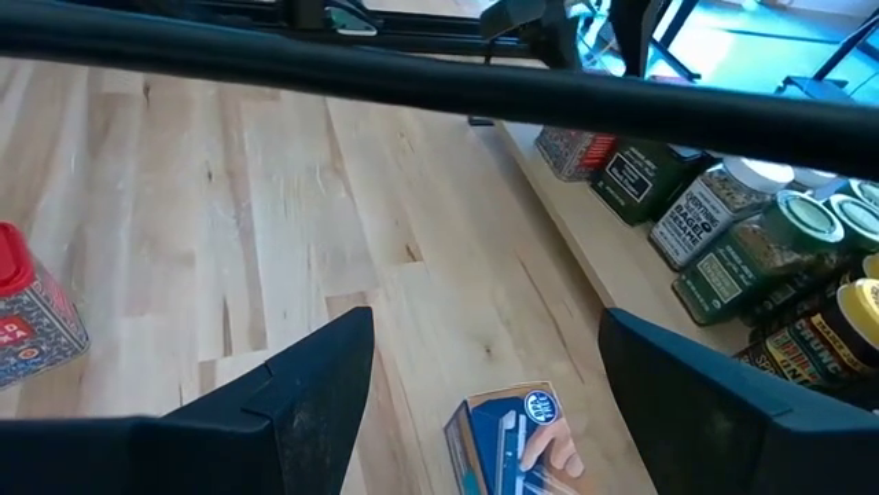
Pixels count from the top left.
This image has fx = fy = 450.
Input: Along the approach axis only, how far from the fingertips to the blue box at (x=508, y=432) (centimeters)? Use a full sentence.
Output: The approach-axis offset between the TCP and the blue box at (x=508, y=432) is 9.9 centimeters.
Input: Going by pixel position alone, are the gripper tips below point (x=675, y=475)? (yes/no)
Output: No.
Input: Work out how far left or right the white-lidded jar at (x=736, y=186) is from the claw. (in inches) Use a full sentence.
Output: Measured left/right from the fingertips, the white-lidded jar at (x=736, y=186) sits 7.8 inches right.
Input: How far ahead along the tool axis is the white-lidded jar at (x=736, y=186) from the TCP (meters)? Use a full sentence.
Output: Only counting the approach direction, the white-lidded jar at (x=736, y=186) is forward of the fingertip plane by 0.217 meters.
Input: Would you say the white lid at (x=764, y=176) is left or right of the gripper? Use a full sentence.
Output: Measured against the claw, the white lid at (x=764, y=176) lies right.
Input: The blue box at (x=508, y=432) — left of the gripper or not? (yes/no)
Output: no
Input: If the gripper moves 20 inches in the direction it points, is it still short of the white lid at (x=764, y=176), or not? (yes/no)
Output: no
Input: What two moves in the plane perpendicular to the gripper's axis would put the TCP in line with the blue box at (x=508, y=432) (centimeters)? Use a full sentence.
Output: To line the gripper up with the blue box at (x=508, y=432) in its own frame, it should move 2.3 centimeters right and 12.5 centimeters down.
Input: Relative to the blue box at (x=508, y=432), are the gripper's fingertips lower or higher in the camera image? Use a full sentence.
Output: In the camera image, the gripper's fingertips appear higher than the blue box at (x=508, y=432).
